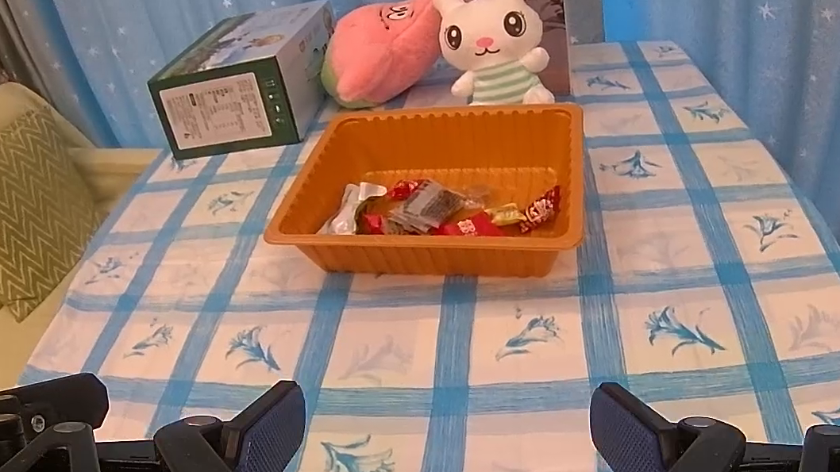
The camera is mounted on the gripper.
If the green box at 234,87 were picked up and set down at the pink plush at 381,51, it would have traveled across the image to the right.
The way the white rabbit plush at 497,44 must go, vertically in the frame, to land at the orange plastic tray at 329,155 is down.
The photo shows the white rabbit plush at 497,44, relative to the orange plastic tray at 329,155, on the right.
